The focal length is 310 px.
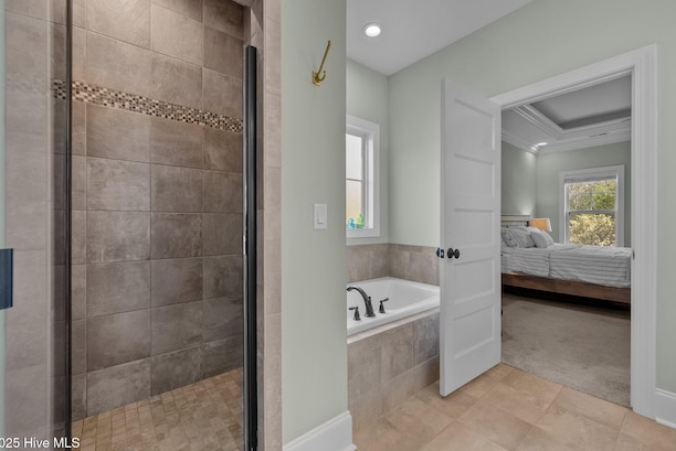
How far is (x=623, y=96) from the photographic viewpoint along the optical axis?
432 centimetres

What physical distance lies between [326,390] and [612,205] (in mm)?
7340

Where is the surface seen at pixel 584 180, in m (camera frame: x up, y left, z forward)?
(0.93, -5.09, 6.45)

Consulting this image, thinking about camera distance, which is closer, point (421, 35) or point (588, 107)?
point (421, 35)

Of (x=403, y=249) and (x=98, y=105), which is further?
(x=403, y=249)

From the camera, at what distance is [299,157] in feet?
4.52

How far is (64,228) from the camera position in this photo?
72cm

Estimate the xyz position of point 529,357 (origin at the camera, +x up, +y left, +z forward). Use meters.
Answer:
(-1.12, -1.61, 2.61)

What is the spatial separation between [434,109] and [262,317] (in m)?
2.59

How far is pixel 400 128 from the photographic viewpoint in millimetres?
3304

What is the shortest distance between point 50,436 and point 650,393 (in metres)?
2.72

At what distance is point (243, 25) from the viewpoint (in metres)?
2.30

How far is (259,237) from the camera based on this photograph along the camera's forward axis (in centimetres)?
129

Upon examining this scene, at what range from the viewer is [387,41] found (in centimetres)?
278

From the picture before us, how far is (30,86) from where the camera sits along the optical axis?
0.58m

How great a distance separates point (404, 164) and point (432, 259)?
1.03 metres

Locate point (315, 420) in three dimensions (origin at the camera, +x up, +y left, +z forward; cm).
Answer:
(-92, 11, 143)

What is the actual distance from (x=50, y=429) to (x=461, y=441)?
173cm

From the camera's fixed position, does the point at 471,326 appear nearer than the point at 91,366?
No

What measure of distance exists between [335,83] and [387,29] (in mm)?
1509

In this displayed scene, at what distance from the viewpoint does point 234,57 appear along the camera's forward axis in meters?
2.25

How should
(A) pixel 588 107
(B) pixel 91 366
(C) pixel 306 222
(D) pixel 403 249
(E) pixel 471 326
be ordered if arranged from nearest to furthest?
(C) pixel 306 222
(B) pixel 91 366
(E) pixel 471 326
(D) pixel 403 249
(A) pixel 588 107

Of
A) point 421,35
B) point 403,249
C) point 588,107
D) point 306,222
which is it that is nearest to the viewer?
point 306,222
